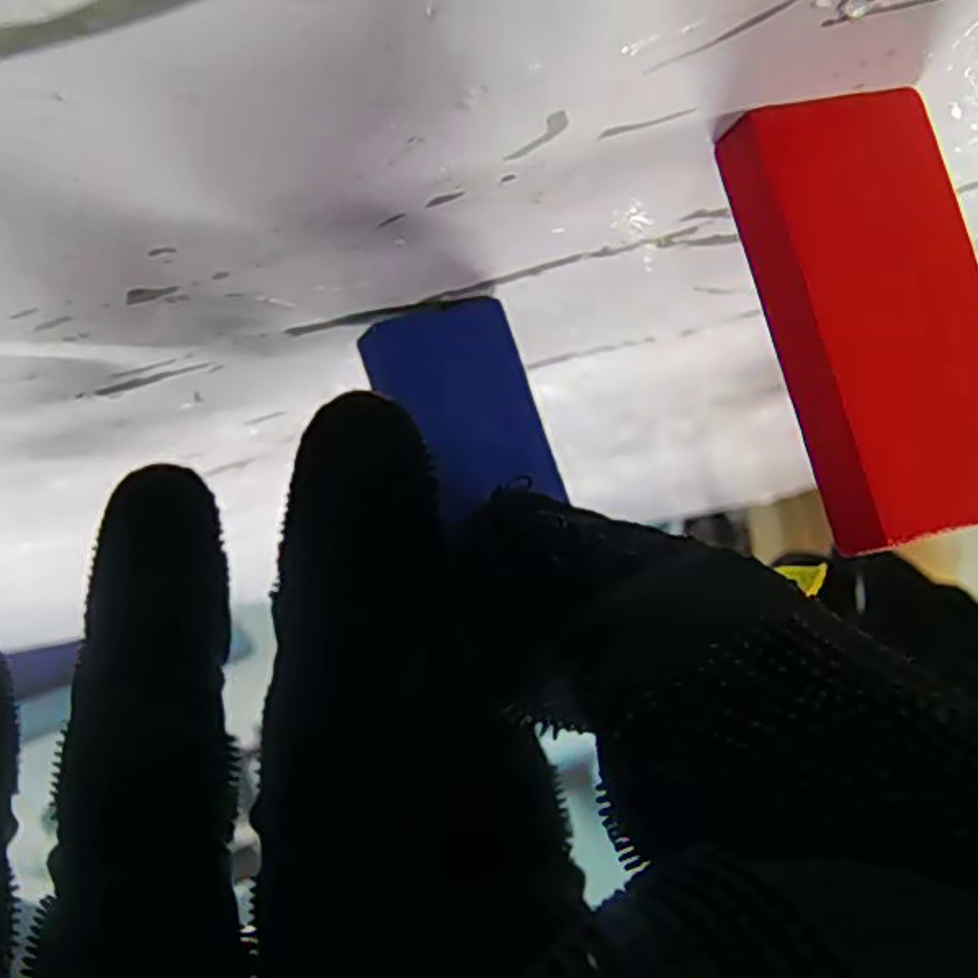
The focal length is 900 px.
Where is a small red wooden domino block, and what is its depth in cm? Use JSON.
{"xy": [879, 311], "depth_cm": 8.5}
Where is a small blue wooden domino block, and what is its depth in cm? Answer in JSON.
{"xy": [458, 399], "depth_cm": 11.2}
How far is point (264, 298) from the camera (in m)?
0.10
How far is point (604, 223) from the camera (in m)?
0.11
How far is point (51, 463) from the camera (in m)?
0.14
